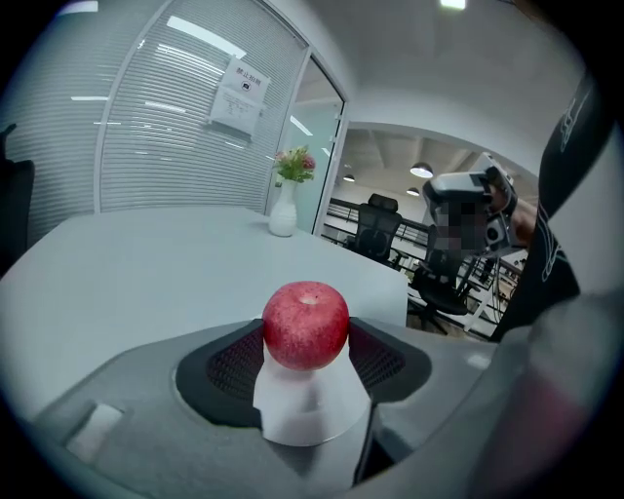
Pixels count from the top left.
Point [424, 291] — depth? ~103.1 cm
What distance separates the apple at [306, 325] from the camera? ~8.0 cm
Tell me how much more distant point [325, 245] is than point [295, 353]. ~48.3 cm
So how far away from us is point [189, 215] in this picture? ~51.0 cm
Tell me which of point [366, 233] and point [258, 199] sits nearer to the lens. Point [258, 199]
How far is point [424, 291] from the apple at [306, 325]? ~138.7 cm
